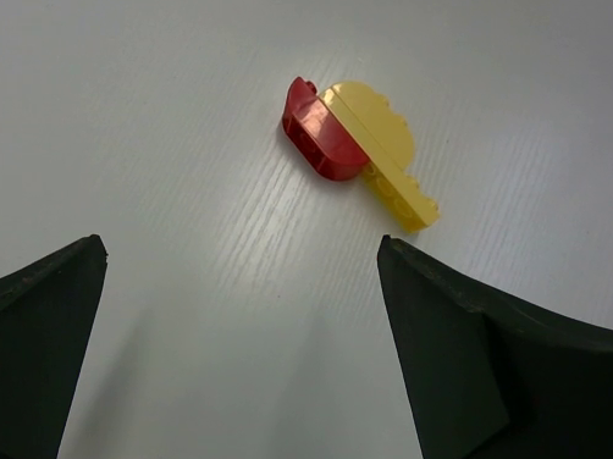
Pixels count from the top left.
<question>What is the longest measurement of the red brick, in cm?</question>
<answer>6.0</answer>
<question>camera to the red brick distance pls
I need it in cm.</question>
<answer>26.4</answer>
